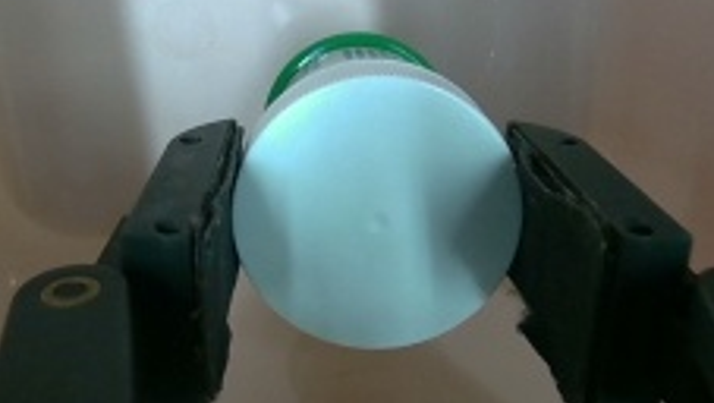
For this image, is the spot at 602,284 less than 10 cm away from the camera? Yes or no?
yes

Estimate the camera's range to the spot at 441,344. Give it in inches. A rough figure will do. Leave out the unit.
8

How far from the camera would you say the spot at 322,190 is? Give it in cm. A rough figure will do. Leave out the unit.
9

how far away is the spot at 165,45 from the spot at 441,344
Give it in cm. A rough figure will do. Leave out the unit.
11

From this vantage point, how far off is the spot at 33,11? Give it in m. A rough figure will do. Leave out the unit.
0.14

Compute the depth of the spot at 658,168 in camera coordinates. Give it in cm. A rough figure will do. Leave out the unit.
18

